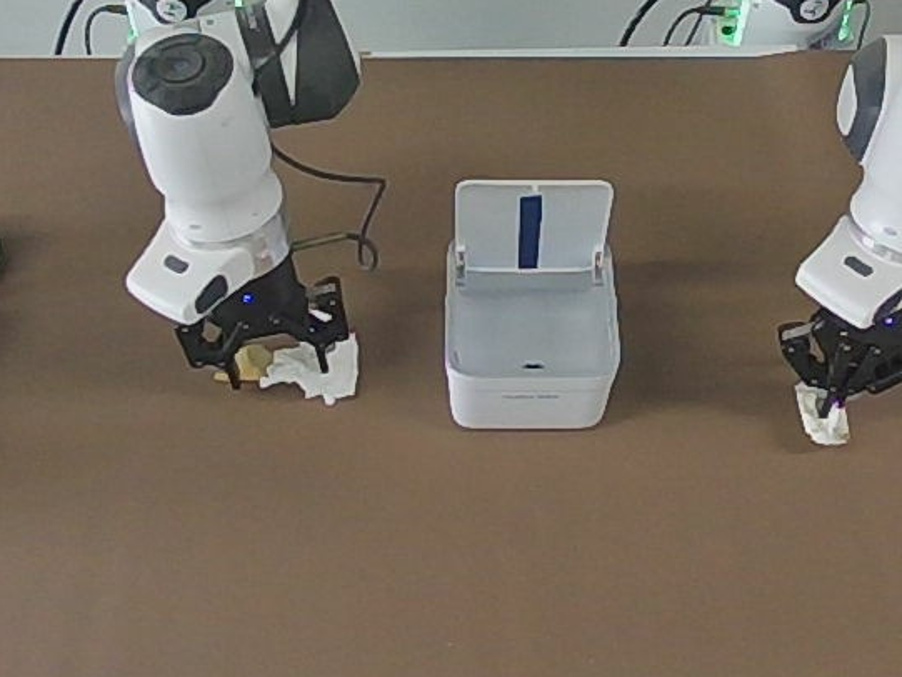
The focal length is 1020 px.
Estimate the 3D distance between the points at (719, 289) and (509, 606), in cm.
38.9
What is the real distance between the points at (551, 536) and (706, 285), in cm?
31.4
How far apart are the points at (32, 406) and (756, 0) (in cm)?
99.2
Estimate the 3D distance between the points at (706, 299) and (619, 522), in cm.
26.1
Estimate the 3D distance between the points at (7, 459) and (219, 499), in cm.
20.0
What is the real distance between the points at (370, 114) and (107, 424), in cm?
45.3
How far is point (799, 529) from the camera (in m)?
0.90
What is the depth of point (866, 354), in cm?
85.5
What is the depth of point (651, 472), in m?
0.93
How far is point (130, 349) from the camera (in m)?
1.00
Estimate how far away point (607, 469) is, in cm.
93.5
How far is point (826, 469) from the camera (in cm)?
94.0
